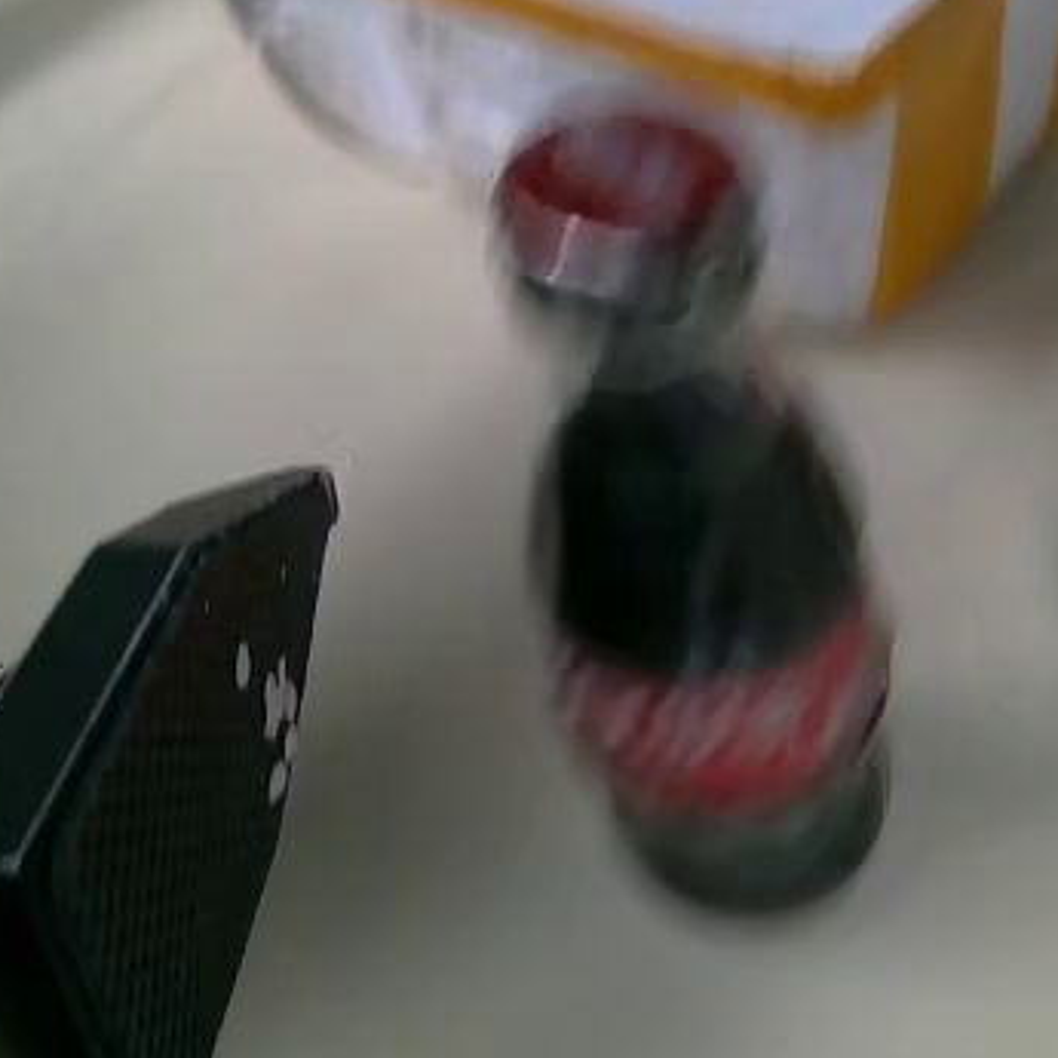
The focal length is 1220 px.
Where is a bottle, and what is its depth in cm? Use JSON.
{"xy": [697, 553], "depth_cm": 16.0}
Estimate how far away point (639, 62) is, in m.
0.272
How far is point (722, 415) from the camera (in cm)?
15.1
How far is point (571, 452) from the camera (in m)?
0.160
